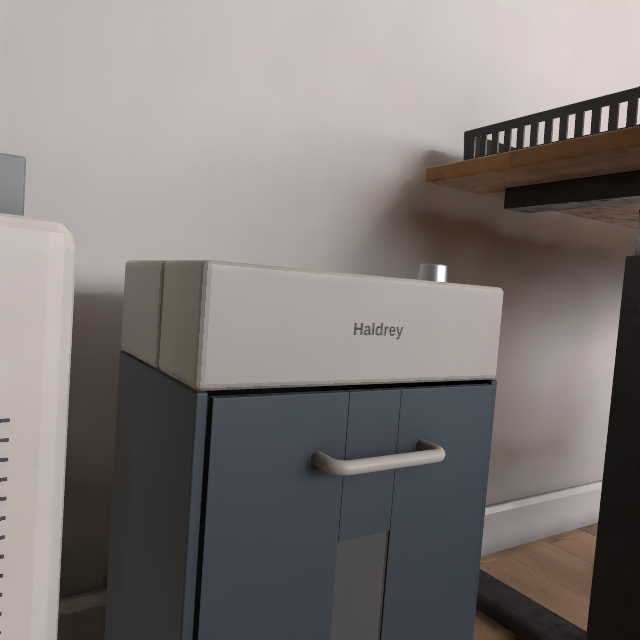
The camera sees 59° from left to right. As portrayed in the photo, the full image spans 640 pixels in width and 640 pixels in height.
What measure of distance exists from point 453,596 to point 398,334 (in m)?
0.29

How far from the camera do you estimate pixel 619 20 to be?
1.27 meters

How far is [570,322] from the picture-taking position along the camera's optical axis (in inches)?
50.06

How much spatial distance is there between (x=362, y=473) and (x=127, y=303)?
0.30 m

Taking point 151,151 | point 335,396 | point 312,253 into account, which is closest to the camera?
point 335,396

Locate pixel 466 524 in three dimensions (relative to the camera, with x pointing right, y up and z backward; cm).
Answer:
(15.5, -21.6, -59.2)

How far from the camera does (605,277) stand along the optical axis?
133.1cm

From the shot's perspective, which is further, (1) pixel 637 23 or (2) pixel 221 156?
(1) pixel 637 23

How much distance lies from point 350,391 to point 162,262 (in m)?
0.20

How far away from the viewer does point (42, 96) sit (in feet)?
2.18

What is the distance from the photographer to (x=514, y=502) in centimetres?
120.4

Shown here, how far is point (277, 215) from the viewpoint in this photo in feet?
2.78

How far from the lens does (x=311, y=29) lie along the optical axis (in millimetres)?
850

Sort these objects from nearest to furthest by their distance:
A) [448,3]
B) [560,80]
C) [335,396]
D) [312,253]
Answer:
1. [335,396]
2. [312,253]
3. [448,3]
4. [560,80]

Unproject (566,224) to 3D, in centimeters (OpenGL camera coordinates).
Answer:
(54.2, 21.0, -123.2)

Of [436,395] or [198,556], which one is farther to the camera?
[436,395]

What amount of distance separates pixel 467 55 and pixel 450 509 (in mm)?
828

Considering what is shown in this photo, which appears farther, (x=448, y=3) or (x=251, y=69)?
(x=448, y=3)

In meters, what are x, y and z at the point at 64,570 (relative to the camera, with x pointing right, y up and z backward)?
(-0.331, -0.324, -0.725)

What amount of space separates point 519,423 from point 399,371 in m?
0.78

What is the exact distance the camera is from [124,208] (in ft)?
2.38

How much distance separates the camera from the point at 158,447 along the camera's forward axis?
0.49m

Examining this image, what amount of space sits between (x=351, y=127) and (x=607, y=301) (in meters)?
0.82
